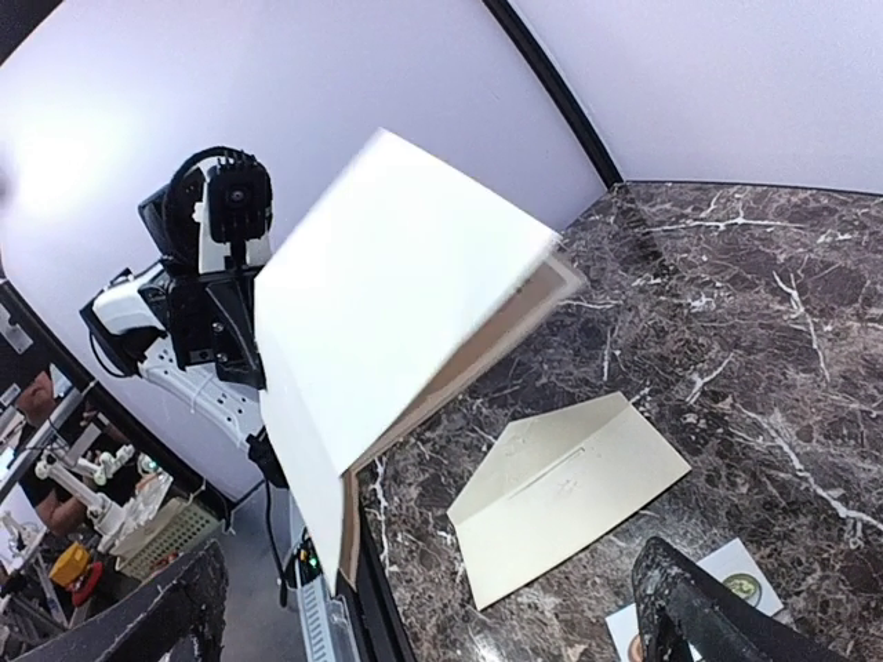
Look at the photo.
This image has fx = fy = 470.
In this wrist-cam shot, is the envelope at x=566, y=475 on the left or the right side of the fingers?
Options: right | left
right

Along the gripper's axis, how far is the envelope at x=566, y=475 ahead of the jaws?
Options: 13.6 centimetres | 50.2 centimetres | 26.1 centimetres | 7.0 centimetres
26.1 centimetres

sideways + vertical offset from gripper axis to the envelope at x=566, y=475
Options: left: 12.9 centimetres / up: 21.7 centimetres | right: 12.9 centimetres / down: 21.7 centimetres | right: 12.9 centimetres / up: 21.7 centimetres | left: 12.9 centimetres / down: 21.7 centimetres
right: 12.9 centimetres / down: 21.7 centimetres

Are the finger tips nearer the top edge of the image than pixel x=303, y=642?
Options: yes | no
yes

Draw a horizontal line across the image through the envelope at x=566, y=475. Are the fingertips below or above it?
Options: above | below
below

